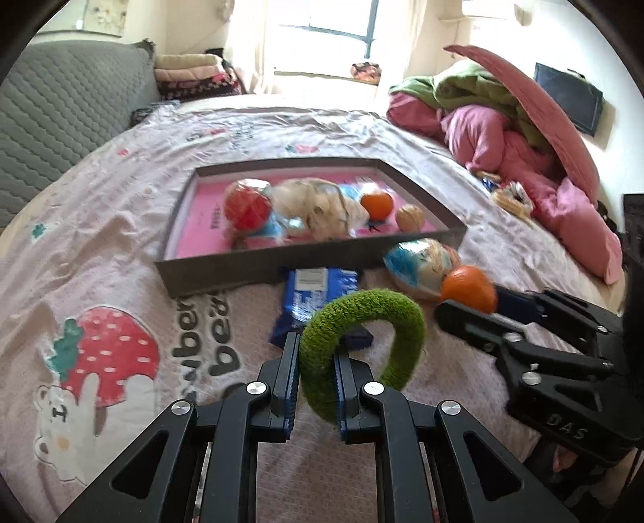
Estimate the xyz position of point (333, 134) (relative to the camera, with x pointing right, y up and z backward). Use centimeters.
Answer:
(4.2, 38.2, -59.0)

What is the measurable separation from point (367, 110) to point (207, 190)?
34.69 inches

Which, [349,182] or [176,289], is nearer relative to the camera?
[176,289]

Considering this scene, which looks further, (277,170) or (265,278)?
(277,170)

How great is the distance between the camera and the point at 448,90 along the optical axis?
25.58 inches

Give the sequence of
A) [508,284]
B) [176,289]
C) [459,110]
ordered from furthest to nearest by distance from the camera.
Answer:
[459,110], [508,284], [176,289]

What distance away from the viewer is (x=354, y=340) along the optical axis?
0.160 metres

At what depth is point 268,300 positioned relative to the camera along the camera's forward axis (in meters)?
0.186

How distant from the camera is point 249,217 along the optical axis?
0.215m

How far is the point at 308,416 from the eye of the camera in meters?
0.133

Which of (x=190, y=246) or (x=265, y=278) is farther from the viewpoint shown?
(x=190, y=246)

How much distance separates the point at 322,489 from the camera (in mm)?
101

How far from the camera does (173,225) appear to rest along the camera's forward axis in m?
0.215

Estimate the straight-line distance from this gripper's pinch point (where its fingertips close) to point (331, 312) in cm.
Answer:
2.9

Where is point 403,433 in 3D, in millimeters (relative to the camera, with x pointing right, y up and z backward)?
(24, -45, -58)

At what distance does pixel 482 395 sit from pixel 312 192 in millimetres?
211

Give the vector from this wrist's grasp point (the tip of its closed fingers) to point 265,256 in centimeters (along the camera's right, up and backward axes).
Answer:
(-4.0, 5.0, -5.2)

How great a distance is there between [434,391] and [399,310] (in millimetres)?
86

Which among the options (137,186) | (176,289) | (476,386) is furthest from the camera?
(137,186)

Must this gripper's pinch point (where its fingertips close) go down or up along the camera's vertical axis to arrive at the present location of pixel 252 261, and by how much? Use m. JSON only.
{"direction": "up", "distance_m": 0.046}

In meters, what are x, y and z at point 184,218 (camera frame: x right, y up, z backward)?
(-0.154, 0.067, -0.251)

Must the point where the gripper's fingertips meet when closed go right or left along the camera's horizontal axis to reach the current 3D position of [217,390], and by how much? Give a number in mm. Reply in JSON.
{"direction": "left", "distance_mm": 63}

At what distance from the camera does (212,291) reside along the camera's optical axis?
18.9cm

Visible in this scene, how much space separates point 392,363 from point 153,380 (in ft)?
0.504

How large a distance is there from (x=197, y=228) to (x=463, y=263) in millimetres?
300

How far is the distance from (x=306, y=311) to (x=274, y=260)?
0.167 ft

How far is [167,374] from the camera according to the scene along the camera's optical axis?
134 mm
